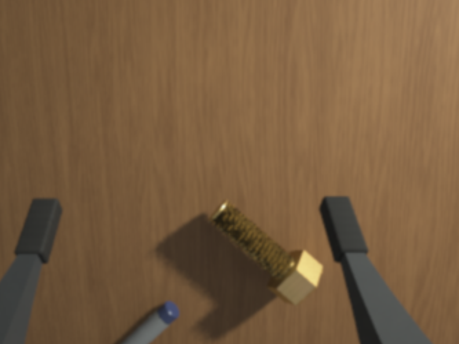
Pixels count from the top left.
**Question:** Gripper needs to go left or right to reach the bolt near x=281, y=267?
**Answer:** right

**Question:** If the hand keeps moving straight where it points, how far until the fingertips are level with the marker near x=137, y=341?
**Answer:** about 23 mm

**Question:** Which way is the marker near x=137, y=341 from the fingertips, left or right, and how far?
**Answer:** 38 mm to the left

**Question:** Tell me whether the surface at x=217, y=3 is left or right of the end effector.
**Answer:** right

